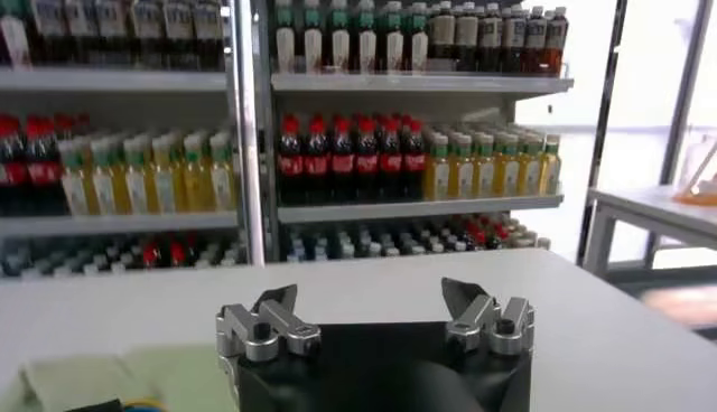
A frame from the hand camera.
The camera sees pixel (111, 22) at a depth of 35.1 inches.
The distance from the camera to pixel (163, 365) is 12.4 inches.
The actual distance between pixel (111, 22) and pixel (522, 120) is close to 54.2 inches.
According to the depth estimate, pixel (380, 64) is 40.7 inches from the camera.
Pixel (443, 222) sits 52.5 inches from the camera.
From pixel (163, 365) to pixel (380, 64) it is 36.4 inches.
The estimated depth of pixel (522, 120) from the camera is 58.0 inches.
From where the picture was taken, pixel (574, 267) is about 20.4 inches away.
